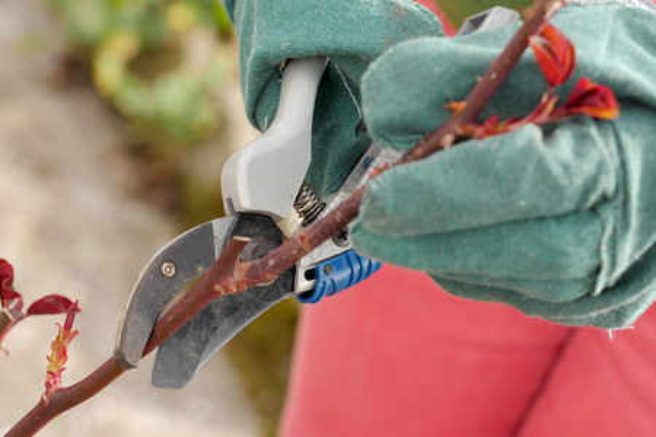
To grasp the white handle near column 277, row 149, the gripper must open about 2.3 centimetres.
A grasp on the pruning shears requires a jaw opening of about 6.2 centimetres.
Physically, the curved metal blade near column 223, row 310 is about 7.6 centimetres in length.
Tip to tip, the blue rubber grip measures about 3.8 centimetres.
At full length, the pruning shears measures close to 20.2 centimetres.
The shear spring measures 1.2 centimetres across.
Measured along its longest side, the young red leaf near column 60, row 353 is about 3.8 centimetres.
